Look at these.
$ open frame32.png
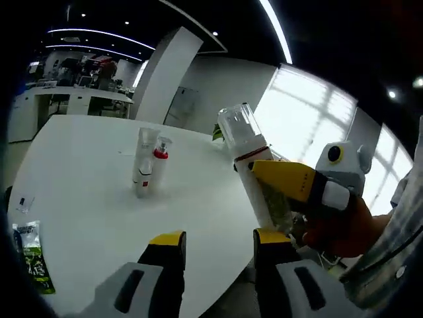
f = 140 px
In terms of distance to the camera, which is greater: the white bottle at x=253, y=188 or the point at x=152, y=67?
The point at x=152, y=67.
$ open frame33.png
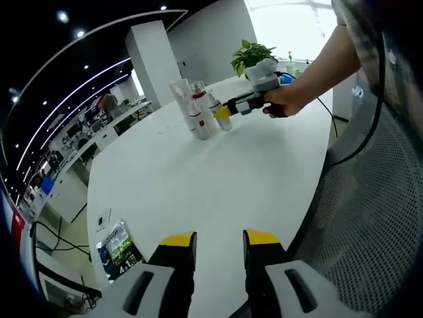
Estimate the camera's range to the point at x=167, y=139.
49 cm.
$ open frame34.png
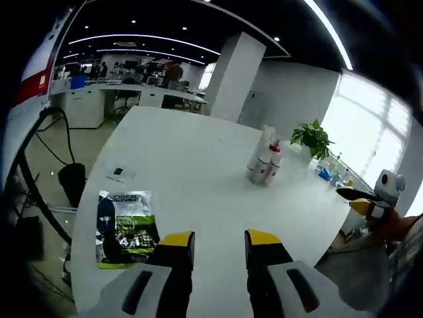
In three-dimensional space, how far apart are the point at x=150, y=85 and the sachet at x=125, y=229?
355 cm.
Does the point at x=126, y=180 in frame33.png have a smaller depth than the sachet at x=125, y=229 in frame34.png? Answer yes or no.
No.
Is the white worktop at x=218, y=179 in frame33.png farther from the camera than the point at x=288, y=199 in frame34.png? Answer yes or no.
No.
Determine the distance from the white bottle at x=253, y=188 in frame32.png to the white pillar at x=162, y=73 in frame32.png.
286 cm.
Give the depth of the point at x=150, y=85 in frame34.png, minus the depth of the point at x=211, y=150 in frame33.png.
231 cm.
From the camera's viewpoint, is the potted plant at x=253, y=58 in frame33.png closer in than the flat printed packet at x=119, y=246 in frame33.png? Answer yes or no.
No.
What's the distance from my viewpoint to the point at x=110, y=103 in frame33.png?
262 cm.
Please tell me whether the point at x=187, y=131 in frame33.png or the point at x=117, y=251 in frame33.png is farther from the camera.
The point at x=187, y=131 in frame33.png.
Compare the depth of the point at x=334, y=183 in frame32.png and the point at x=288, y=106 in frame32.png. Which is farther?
The point at x=288, y=106 in frame32.png.
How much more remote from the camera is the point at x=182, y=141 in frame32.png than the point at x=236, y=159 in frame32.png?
87 cm.
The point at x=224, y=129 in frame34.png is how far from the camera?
92 cm.
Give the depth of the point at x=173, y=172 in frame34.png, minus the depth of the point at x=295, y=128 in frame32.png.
-172 cm.
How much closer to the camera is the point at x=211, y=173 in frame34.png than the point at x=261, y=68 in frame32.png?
181 cm.
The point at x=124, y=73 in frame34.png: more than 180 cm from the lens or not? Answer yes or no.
Yes.
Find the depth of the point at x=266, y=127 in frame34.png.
38 cm.
